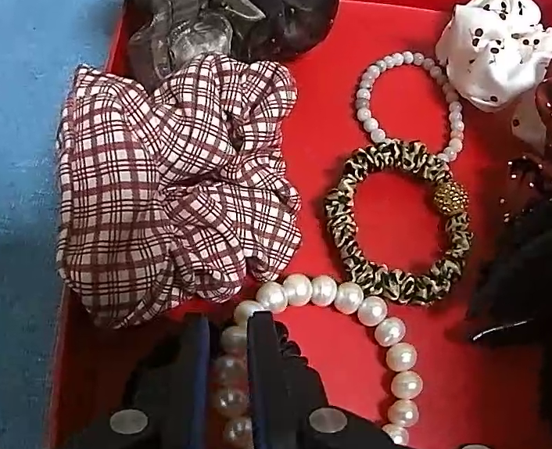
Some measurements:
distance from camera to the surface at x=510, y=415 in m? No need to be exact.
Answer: About 0.14 meters
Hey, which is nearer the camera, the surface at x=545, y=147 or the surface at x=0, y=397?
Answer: The surface at x=0, y=397
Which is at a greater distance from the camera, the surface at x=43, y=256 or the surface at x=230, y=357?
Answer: The surface at x=43, y=256
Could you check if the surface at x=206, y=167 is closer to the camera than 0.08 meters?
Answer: Nope
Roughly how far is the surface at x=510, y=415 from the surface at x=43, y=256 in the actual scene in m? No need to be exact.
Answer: About 0.17 meters
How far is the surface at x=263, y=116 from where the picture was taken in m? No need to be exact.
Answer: About 0.14 meters
